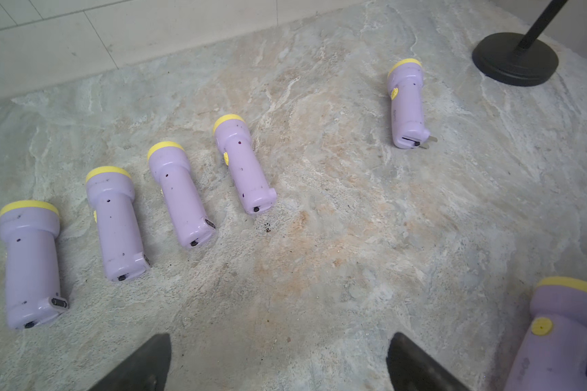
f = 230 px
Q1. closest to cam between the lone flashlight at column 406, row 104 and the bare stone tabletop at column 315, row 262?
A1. That would be the bare stone tabletop.

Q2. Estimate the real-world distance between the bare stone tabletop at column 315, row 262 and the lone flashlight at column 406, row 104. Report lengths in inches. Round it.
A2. I'd say 9 inches.

